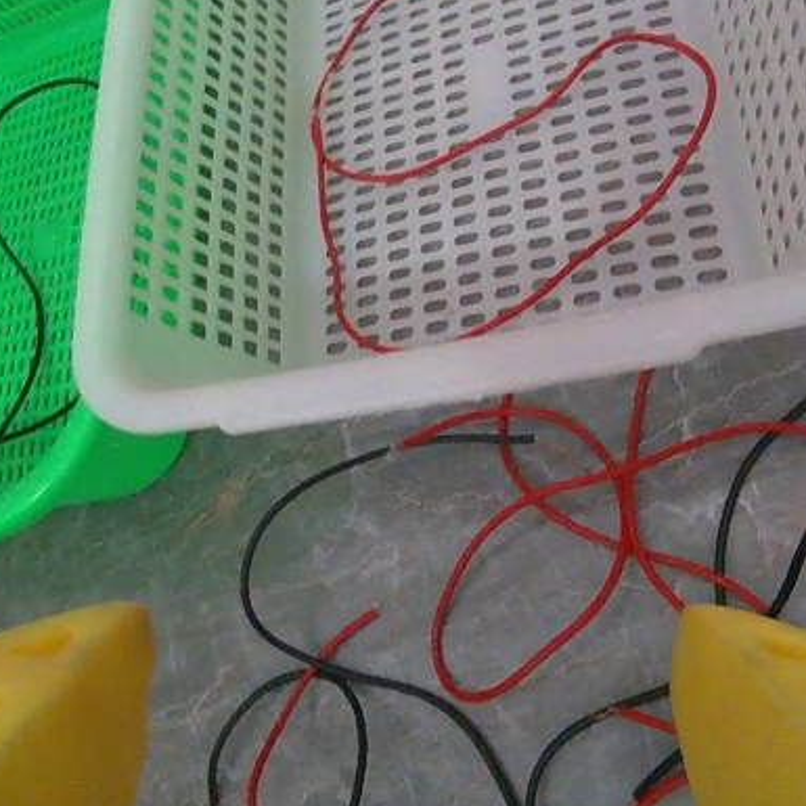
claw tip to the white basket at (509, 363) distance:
13.3 cm
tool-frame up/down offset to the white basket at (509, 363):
down 3.0 cm
